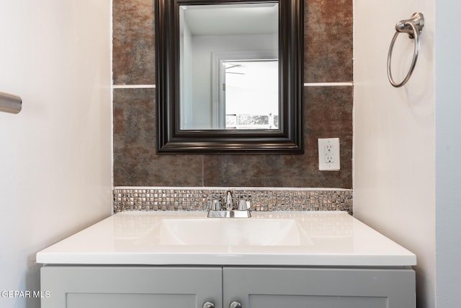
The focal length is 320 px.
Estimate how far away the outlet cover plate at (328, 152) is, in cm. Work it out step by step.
Edge pixels: (328, 137), (328, 171)
Physical size ≈ 12.6 cm
Size in pixels = 171 - 137 = 34 px
Depth = focal length × physical size / size in pixels = 320 × 12.6 / 34 = 118.6 cm
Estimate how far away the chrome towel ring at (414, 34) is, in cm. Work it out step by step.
Edge pixels: (414, 12), (399, 87)
Physical size ≈ 17.5 cm
Size in pixels = √((414 - 399)² + (87 - 12)²) = 76 px
Depth = focal length × physical size / size in pixels = 320 × 17.5 / 76 = 73.7 cm
